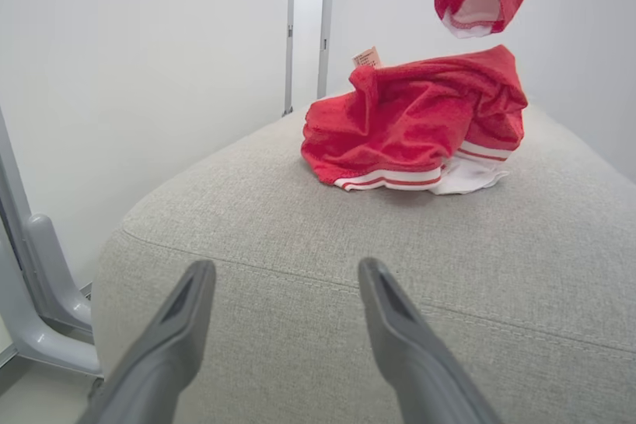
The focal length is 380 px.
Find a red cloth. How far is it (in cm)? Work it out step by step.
Position in the image: (430, 111)
Edges: (305, 140), (522, 109)
Apparent span = √((522 − 305)² + (140 − 109)²) = 219 px
Real span ≈ 18.5 cm
Distance from the camera = focal length × real span / apparent span = 380 × 18.5 / 219 = 32.1 cm
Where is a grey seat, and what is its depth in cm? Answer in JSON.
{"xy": [616, 346], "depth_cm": 22.0}
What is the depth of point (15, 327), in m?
0.542
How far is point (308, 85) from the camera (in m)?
1.423
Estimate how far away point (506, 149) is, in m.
0.336
